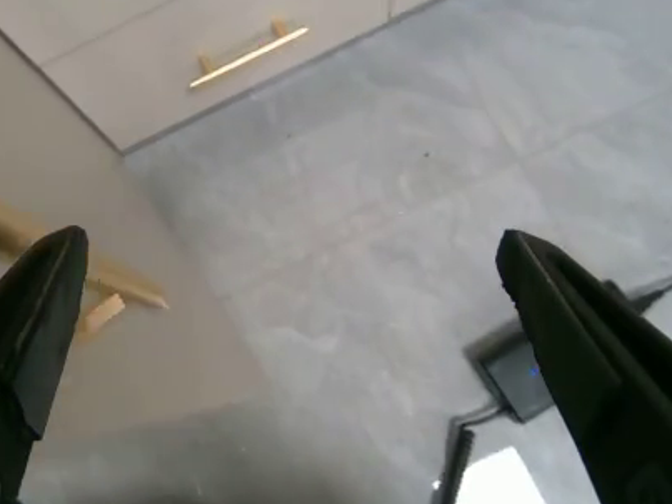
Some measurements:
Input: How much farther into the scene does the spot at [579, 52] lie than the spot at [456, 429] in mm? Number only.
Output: 119
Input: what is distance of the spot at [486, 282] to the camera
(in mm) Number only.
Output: 793
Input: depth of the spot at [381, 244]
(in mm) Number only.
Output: 809
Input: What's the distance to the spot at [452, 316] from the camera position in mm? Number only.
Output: 776
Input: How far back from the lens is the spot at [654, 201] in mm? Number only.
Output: 823
